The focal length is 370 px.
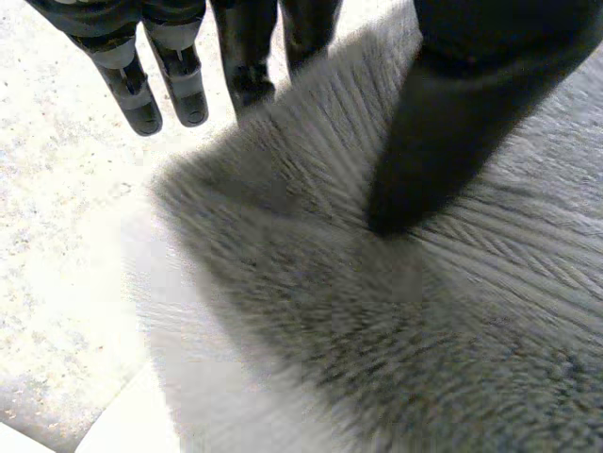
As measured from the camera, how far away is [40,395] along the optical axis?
0.44 metres

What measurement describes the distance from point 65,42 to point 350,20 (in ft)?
1.28

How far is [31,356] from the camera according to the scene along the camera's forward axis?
0.44 meters

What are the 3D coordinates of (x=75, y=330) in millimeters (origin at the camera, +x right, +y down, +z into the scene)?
(-279, 125, 452)

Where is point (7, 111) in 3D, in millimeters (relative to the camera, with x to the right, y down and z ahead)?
(-338, -135, 420)

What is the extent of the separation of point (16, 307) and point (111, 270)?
0.11m

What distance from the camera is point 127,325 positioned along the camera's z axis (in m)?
0.47

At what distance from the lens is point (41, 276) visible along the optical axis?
43.7 cm

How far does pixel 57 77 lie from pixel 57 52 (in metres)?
0.03

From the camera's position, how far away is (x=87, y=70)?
1.466ft

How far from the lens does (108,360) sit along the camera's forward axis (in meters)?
0.47

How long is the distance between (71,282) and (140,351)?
4.83 inches

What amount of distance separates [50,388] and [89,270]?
0.487ft

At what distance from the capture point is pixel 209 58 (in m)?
0.50

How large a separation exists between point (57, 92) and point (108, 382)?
1.186 ft

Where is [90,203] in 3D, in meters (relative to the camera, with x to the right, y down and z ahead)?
(-0.261, -0.032, 0.453)

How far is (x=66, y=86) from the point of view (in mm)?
440

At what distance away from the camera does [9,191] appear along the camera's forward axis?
423mm
